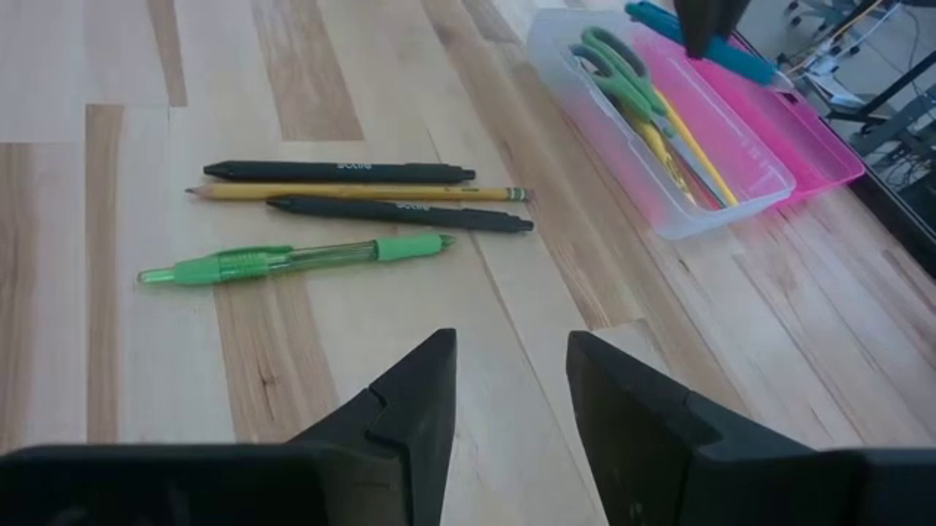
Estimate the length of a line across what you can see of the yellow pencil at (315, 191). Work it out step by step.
Actual span ≈ 18.5 cm
Edges: (187, 191), (527, 193)
Apparent span = √((527 − 187)² + (193 − 191)²) = 340 px
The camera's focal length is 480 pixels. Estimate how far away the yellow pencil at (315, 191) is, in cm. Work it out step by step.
Depth = focal length × actual span / apparent span = 480 × 18.5 / 340 = 26.1 cm
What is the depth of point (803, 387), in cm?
29.9
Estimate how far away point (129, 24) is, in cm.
26.9
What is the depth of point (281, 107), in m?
0.274
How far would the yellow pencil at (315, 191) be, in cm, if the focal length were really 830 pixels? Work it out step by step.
Depth = focal length × actual span / apparent span = 830 × 18.5 / 340 = 45.2 cm
